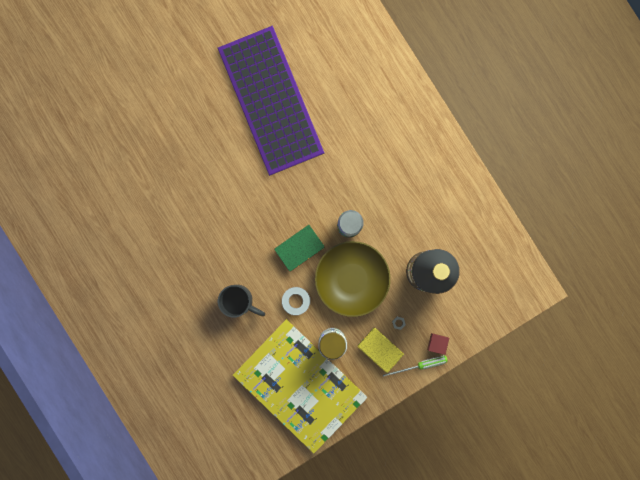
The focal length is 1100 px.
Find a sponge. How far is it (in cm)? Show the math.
Location: (299, 248)
Edge pixels: (282, 259), (316, 235)
Size in the image = √((316 − 282)² + (259 − 235)²) = 42 px
Actual size ≈ 9.0 cm
Depth = focal length × actual size ÷ size in the image = 1100 × 9.0 ÷ 42 = 235.7 cm
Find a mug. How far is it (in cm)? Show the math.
Location: (237, 301)
Edge pixels: (240, 285), (241, 315)
Size in the image = √((241 − 240)² + (315 − 285)²) = 30 px
Actual size ≈ 6.5 cm
Depth = focal length × actual size ÷ size in the image = 1100 × 6.5 ÷ 30 = 238.3 cm
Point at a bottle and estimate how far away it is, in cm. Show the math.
Location: (433, 271)
Edge pixels: (433, 250), (433, 292)
Size in the image = 292 − 250 = 42 px
Actual size ≈ 8.2 cm
Depth = focal length × actual size ÷ size in the image = 1100 × 8.2 ÷ 42 = 214.8 cm
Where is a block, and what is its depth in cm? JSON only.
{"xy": [438, 344], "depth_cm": 234.1}
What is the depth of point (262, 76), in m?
2.38
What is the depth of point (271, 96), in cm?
237.8
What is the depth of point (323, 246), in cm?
235.6
